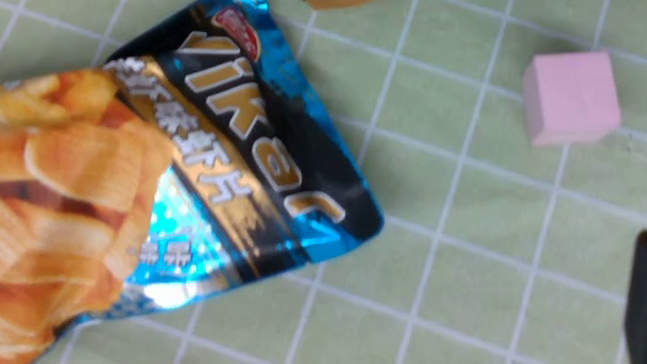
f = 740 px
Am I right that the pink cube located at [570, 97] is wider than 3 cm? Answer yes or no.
yes
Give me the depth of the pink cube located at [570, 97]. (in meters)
roughly 0.352 m
